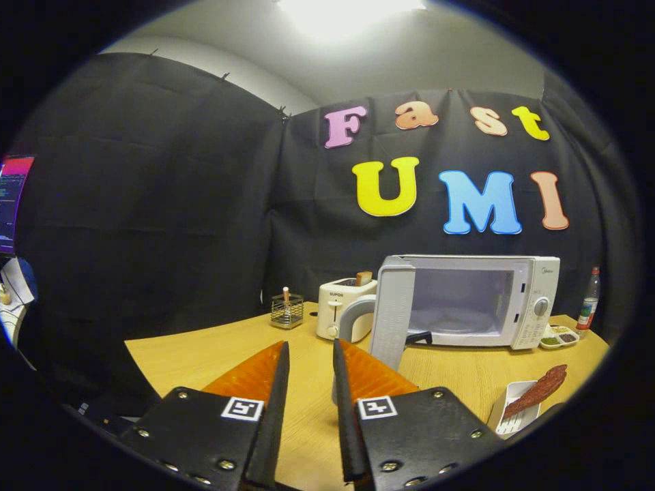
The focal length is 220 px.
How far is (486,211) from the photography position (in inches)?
27.93

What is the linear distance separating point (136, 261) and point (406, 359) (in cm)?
93.5

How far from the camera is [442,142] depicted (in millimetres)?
827

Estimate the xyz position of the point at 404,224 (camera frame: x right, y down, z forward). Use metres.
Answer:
(0.317, -0.099, 0.874)

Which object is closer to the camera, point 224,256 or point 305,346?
point 305,346

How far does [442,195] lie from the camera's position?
810 mm

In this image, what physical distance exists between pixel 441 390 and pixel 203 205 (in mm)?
1026

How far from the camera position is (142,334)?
59.1 centimetres

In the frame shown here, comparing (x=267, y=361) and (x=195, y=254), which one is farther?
(x=195, y=254)

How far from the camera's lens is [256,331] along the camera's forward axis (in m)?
0.545

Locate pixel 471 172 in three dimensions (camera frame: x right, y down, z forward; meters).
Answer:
(0.606, -0.358, 0.752)

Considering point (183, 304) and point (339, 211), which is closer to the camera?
point (183, 304)

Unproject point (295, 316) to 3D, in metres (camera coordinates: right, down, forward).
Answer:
(-0.090, 0.231, 0.598)

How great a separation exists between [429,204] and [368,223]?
27.8 cm

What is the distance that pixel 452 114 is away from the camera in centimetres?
80.5

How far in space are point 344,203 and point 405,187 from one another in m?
0.294

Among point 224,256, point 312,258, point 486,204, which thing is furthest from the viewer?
point 312,258

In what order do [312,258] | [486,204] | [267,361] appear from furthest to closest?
[312,258] > [486,204] > [267,361]

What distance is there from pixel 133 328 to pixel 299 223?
0.954 m

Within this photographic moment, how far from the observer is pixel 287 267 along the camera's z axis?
108.7cm

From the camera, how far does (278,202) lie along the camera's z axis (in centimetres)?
116.7

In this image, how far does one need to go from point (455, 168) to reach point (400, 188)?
0.275 metres

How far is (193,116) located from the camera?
29.81 inches
